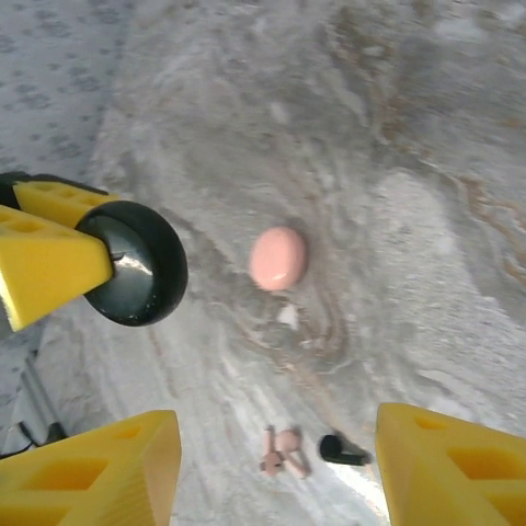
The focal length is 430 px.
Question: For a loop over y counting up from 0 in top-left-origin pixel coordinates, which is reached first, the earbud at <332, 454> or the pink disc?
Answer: The pink disc

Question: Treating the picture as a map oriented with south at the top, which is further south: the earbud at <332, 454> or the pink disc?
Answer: The pink disc

